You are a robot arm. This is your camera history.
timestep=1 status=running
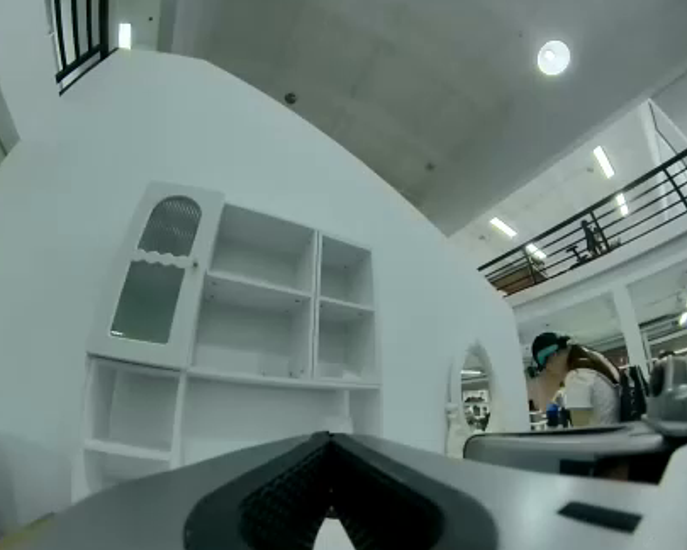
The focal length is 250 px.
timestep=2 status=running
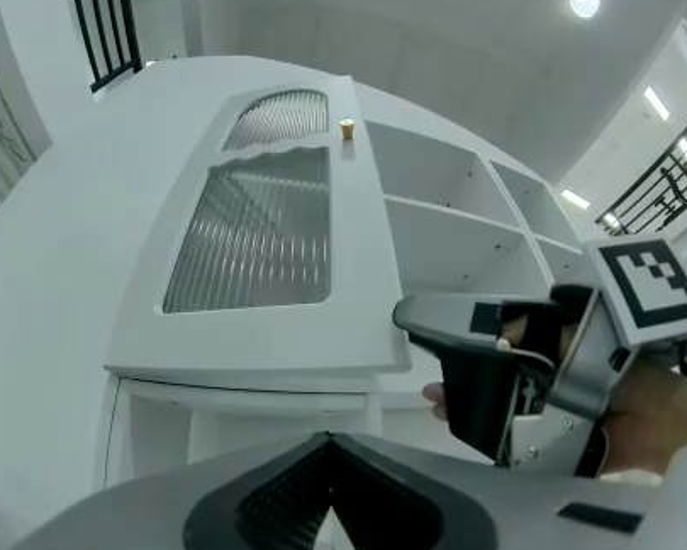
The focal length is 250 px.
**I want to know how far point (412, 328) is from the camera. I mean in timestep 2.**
17.0 centimetres.

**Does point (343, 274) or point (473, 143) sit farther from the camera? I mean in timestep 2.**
Point (473, 143).

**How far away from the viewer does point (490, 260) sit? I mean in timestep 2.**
58.4 centimetres.

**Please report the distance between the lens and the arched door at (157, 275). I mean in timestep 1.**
67.9 centimetres.

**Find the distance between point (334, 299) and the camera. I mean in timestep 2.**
21.3 centimetres.

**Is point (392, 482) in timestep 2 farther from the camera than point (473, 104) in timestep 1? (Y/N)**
N.

